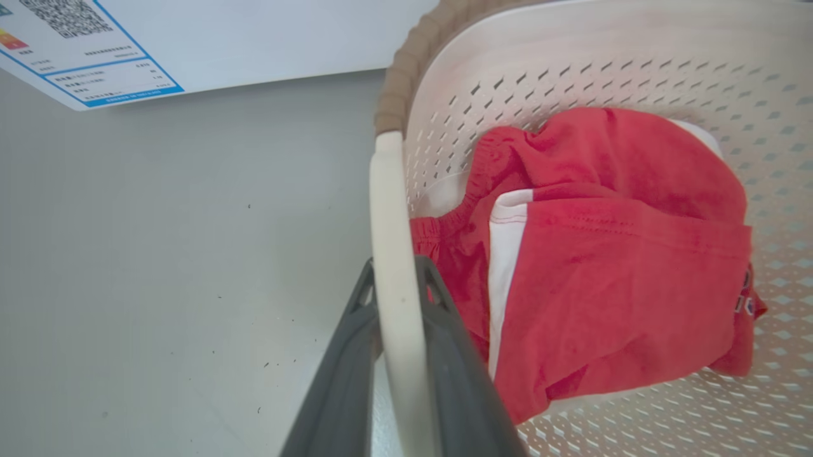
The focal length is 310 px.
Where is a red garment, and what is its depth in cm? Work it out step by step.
Location: (605, 178)
Edge pixels: (556, 115), (616, 391)
Apparent size = sqrt((616 - 556)^2 + (391 - 115)^2) = 282 px
Physical size: about 15.5 cm
Depth = focal length * physical size / apparent size = 310 * 15.5 / 282 = 17.0 cm
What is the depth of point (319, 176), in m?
0.225
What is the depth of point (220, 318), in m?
0.219
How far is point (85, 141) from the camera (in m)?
0.226
